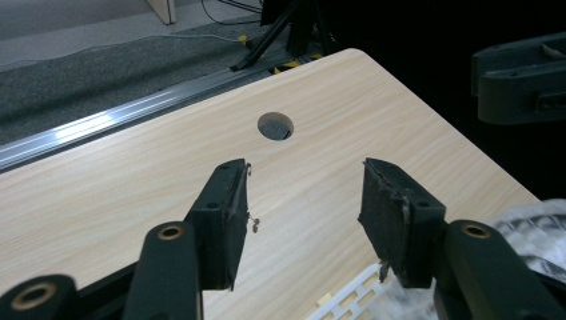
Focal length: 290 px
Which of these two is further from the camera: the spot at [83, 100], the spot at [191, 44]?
The spot at [191, 44].
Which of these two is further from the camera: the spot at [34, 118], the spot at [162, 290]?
The spot at [34, 118].
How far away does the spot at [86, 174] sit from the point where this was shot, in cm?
30.4 cm.
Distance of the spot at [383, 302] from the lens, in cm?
27.2 cm.
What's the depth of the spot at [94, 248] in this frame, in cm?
26.6 cm.
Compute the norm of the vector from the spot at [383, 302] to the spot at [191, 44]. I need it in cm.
141.5 cm.
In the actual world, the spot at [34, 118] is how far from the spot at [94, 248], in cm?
107.3 cm.
